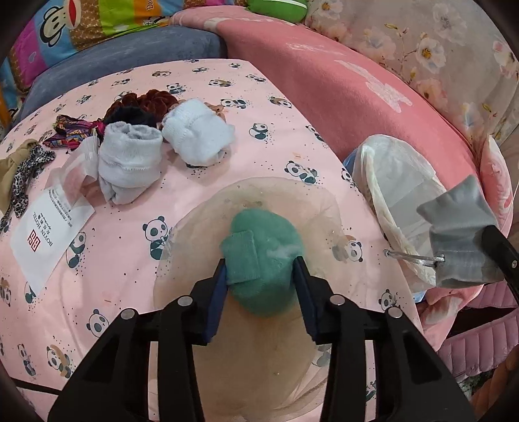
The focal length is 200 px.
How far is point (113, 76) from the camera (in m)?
0.240
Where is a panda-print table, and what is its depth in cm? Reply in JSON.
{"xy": [259, 97], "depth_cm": 26.7}
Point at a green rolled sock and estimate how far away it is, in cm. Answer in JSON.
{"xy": [262, 259], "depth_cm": 11.2}
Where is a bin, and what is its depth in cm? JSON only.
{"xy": [389, 175], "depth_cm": 34.5}
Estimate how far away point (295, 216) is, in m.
0.177
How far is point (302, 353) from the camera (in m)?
0.120
